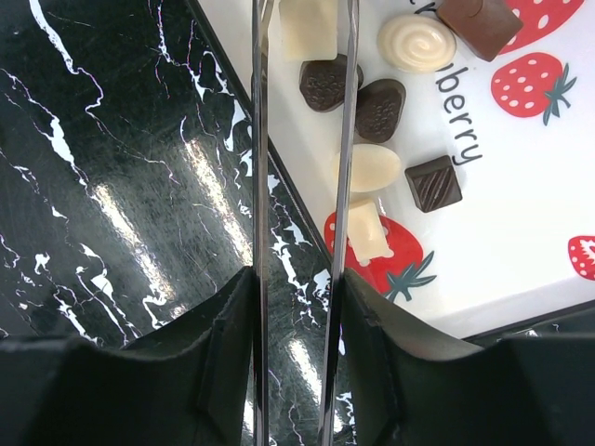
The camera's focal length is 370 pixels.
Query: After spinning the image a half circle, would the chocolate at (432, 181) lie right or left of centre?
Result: left
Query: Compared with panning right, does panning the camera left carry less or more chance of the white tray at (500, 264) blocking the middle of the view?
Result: less
